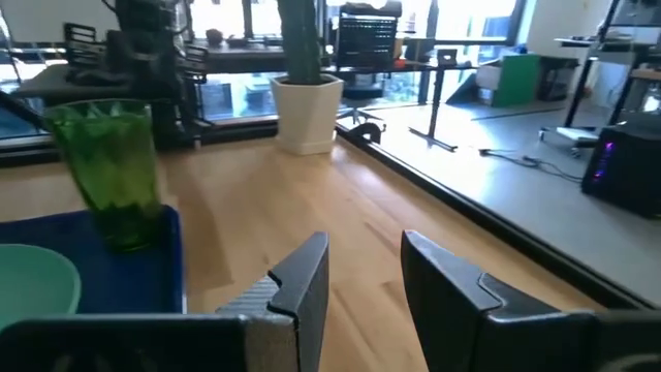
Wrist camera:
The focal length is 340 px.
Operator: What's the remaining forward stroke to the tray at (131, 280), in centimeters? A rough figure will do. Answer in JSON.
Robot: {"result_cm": 19}
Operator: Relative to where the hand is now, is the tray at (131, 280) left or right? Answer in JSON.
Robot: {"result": "left"}
